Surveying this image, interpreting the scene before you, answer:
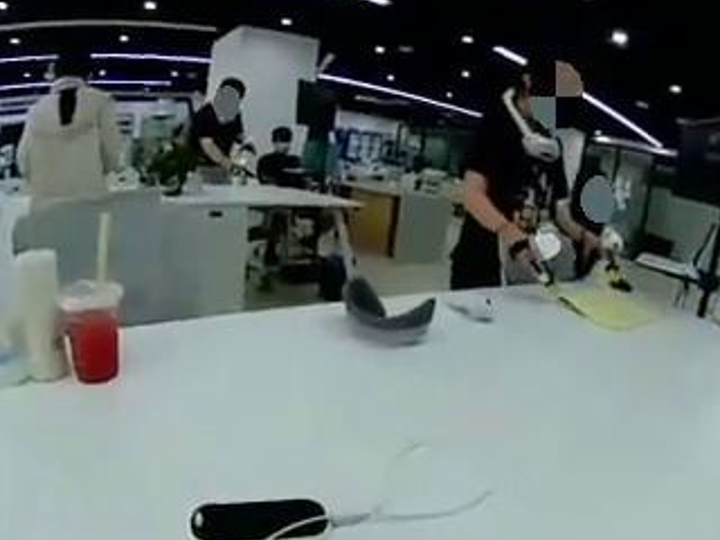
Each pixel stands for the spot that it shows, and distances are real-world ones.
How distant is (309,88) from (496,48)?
101.43 inches

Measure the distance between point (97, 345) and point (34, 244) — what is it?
0.830m

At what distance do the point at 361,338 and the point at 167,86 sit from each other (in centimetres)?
588.7

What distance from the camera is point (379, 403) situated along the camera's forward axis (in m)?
0.603

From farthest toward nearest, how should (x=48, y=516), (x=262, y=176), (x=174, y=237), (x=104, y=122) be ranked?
1. (x=262, y=176)
2. (x=104, y=122)
3. (x=174, y=237)
4. (x=48, y=516)

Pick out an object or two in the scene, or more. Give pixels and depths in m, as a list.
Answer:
- red drink cup (91, 334): 0.539 m

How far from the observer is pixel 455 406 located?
0.620 metres

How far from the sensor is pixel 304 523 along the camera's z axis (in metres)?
0.354

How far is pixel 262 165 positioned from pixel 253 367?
12.529ft

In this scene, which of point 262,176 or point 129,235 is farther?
point 262,176

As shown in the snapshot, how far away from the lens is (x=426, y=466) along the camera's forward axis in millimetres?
478

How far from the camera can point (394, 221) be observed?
4692 mm

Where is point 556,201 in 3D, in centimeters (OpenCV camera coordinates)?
(63.4, -24.1, 144.9)

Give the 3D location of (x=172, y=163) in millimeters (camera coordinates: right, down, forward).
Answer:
(-1169, -704, 2783)

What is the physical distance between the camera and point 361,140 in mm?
5832

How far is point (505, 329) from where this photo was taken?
962mm

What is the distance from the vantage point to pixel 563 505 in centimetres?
42.1

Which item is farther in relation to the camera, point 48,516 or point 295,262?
point 295,262
